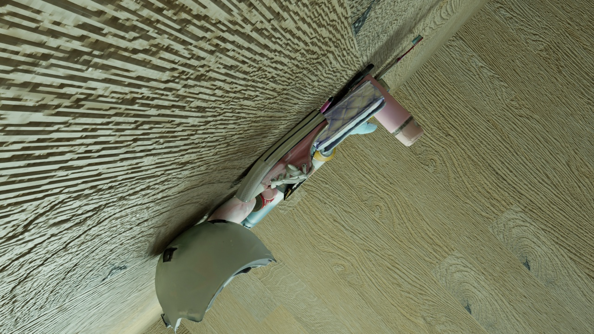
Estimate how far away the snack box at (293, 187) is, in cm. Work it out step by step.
Opposite edges: (277, 189), (316, 150)
Physical size parallel to the image plane ~ 14.2 cm
Apparent size = sqrt((316 - 277)**2 + (189 - 150)**2) = 55 px
Focal length ~ 430 px
Distance = focal length * physical size / apparent size = 430 * 14.2 / 55 = 111.0 cm
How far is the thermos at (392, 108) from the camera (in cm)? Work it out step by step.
Opposite edges: (358, 81), (417, 140)
Physical size parallel to the image plane ~ 20.4 cm
Apparent size = sqrt((417 - 358)**2 + (140 - 81)**2) = 83 px
Distance = focal length * physical size / apparent size = 430 * 20.4 / 83 = 105.7 cm
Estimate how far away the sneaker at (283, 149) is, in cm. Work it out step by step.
Opposite edges: (319, 110), (236, 197)
Physical size parallel to the image plane ~ 23.6 cm
Apparent size = sqrt((319 - 236)**2 + (197 - 110)**2) = 120 px
Distance = focal length * physical size / apparent size = 430 * 23.6 / 120 = 84.6 cm
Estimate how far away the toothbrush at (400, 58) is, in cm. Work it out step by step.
Opposite edges: (376, 80), (421, 36)
Physical size parallel to the image plane ~ 18.1 cm
Apparent size = sqrt((421 - 376)**2 + (80 - 36)**2) = 63 px
Distance = focal length * physical size / apparent size = 430 * 18.1 / 63 = 123.5 cm
